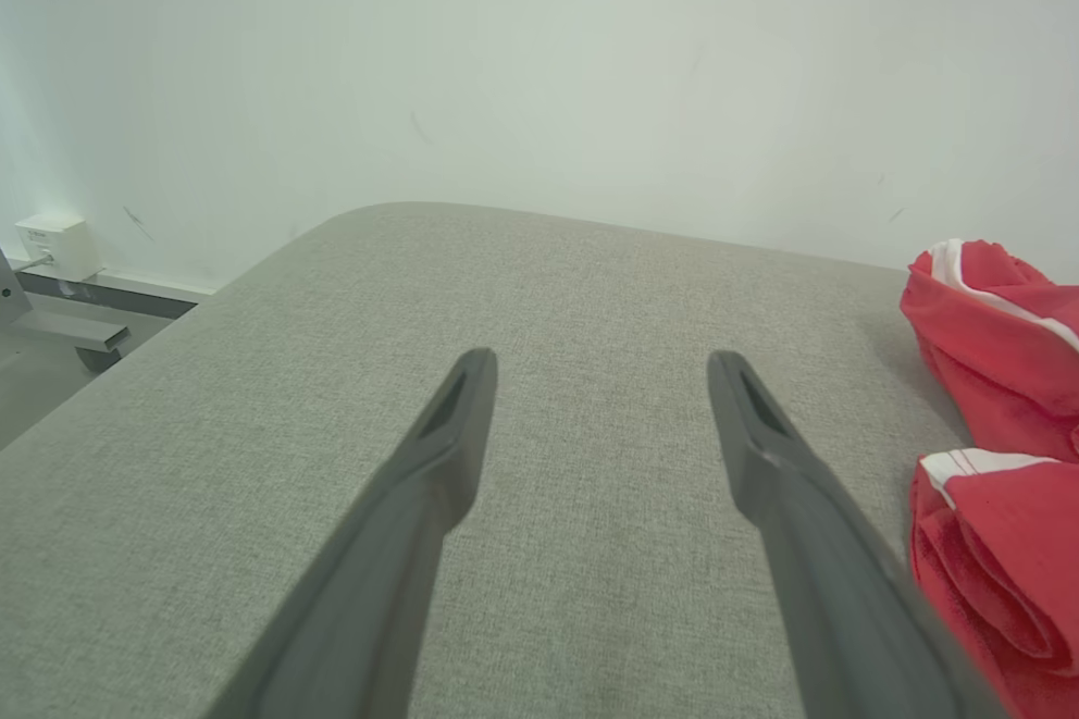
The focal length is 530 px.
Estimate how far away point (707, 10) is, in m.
0.534
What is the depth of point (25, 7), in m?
0.632
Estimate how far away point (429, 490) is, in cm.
7.8
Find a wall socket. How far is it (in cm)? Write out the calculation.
Pixel: (50, 242)
Opposite edges: (45, 214), (79, 281)
Size in pixels = √((79 - 45)² + (281 - 214)²) = 75 px
Real size ≈ 11.4 cm
Depth = focal length · real size / size in pixels = 530 · 11.4 / 75 = 80.6 cm
